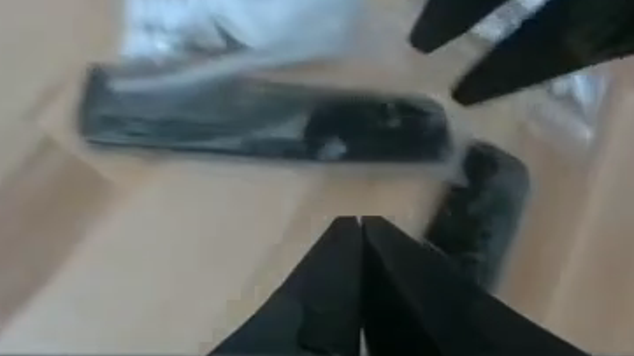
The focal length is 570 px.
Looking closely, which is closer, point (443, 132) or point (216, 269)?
point (216, 269)

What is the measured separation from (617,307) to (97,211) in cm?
17.5

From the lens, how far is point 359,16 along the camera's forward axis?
22.1cm

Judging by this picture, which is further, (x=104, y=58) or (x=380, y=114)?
(x=380, y=114)

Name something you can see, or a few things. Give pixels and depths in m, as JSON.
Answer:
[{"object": "wrapped dark stick", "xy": [259, 123], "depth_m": 0.188}]

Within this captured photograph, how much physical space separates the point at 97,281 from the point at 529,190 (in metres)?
0.150

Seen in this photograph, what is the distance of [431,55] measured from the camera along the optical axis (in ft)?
0.732

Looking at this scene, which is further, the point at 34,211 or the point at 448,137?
the point at 448,137

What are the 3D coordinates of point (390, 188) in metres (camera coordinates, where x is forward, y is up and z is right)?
(0.194, -0.003, 0.025)

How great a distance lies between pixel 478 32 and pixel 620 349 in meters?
0.129

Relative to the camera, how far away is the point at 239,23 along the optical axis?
0.187m

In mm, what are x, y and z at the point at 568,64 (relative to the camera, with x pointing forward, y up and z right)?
(157, 32, 70)

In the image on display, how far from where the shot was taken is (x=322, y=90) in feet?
0.661

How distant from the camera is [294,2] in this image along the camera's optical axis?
0.190 m

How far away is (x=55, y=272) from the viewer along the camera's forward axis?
0.154m

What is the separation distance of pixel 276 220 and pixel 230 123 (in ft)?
0.116

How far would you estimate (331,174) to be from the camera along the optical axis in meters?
0.190

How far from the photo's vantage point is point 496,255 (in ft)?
0.639
